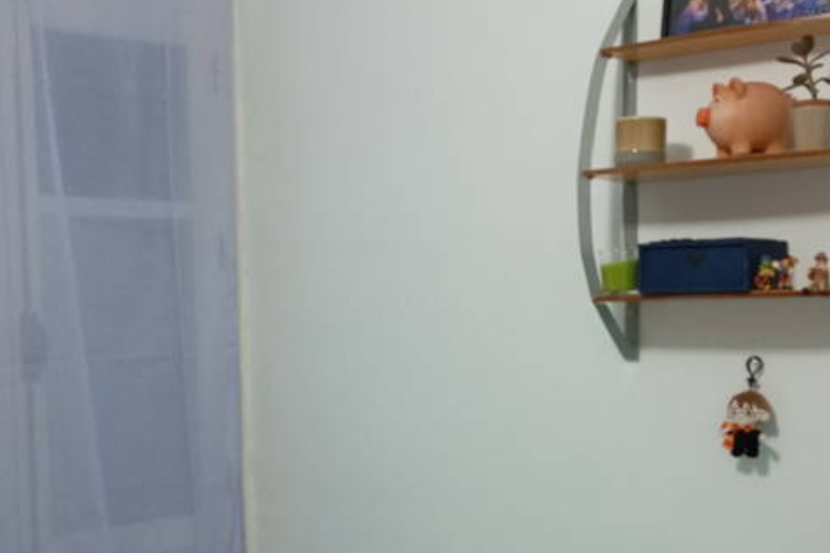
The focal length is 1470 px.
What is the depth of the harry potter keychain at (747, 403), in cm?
224.5
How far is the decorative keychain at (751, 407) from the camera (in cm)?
224.5
